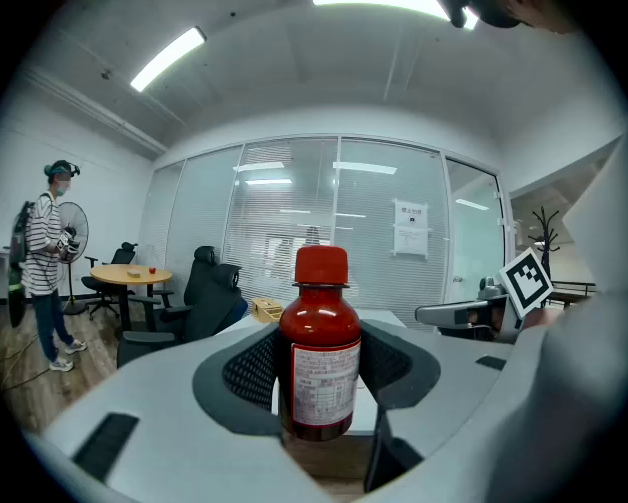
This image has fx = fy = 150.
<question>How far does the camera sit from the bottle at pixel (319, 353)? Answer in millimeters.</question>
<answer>66</answer>
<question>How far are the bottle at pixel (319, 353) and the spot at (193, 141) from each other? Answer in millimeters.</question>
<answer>2726</answer>
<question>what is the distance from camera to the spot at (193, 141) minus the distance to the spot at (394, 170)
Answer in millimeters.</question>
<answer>302</answer>
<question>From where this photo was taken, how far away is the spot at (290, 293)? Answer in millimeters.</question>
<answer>1261</answer>
